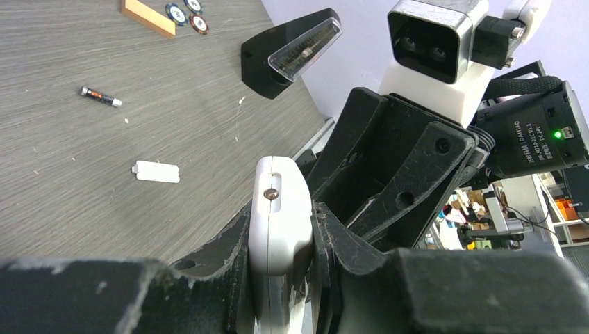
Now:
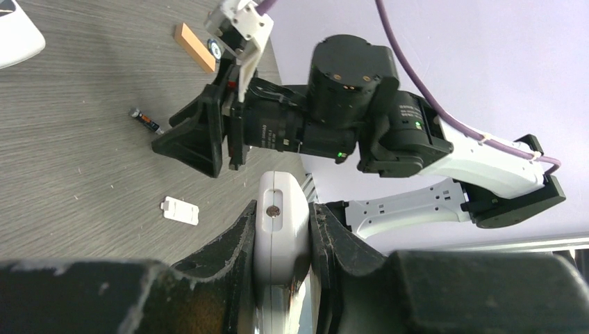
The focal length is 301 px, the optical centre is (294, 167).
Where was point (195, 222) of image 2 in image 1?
[176, 180]
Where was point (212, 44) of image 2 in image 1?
[172, 9]
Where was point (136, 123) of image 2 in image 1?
[90, 100]
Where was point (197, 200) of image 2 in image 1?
[176, 160]
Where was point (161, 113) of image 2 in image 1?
[117, 86]
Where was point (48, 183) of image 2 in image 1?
[5, 163]
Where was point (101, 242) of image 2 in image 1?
[71, 206]
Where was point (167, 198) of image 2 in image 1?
[139, 162]
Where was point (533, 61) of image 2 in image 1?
out of view
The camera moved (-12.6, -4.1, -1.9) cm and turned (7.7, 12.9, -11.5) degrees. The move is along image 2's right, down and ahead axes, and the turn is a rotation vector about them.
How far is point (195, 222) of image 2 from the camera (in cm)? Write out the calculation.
In image 1: (176, 180)
Lens distortion: small
Corrected for the turn = (176, 180) rotated by (-7.7, -12.9, 11.5) degrees = (83, 190)
Parallax in x = 83 - 195 = -112 px
Pixels from centre = 83 - 294 = -211 px
Depth = (focal length * move right - pixels from centre * move ahead) / parallax = (301 * (-12.6) - (-211) * (-1.9)) / (-112) = (-3792.6 - 400.9) / (-112) = -4193.5 / (-112) = 37.4 cm
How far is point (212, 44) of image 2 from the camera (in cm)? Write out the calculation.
In image 1: (172, 9)
Lens distortion: small
Corrected for the turn = (172, 9) rotated by (-7.7, -12.9, 11.5) degrees = (130, 15)
Parallax in x = 130 - 212 = -82 px
Pixels from centre = 130 - 294 = -164 px
Depth = (focal length * move right - pixels from centre * move ahead) / parallax = (301 * (-12.6) - (-164) * (-1.9)) / (-82) = (-3792.6 - 311.6) / (-82) = -4104.2 / (-82) = 50.1 cm
